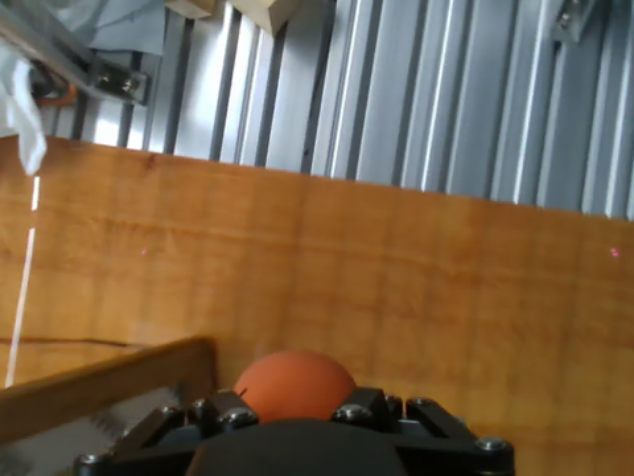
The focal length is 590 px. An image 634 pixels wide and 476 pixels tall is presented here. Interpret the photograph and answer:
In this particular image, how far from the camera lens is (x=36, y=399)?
0.343 metres

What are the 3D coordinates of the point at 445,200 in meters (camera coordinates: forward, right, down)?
(0.519, 0.111, -0.033)

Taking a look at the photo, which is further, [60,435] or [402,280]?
[402,280]

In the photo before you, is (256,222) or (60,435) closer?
(60,435)

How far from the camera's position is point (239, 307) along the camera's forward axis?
1.672ft

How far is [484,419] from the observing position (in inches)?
20.20

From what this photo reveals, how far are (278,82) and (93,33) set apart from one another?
16.3cm

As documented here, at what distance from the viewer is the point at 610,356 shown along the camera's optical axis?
20.41 inches

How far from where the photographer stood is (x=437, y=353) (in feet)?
1.685

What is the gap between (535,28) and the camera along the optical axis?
0.530 metres

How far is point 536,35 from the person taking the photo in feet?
1.738

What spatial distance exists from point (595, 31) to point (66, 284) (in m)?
0.509

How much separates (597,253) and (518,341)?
0.337 feet

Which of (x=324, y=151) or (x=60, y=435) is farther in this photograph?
(x=324, y=151)

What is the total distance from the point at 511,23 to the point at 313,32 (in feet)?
0.572

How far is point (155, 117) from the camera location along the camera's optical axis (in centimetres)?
51.5

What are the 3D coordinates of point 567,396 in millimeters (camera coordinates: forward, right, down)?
(516, 213, 134)

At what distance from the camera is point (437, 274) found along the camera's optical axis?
1.694 ft

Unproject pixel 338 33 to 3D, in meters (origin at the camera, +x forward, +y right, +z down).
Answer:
(0.524, 0.019, -0.179)

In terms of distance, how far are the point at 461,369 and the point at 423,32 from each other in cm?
29.4

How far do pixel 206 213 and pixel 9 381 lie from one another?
0.710 ft
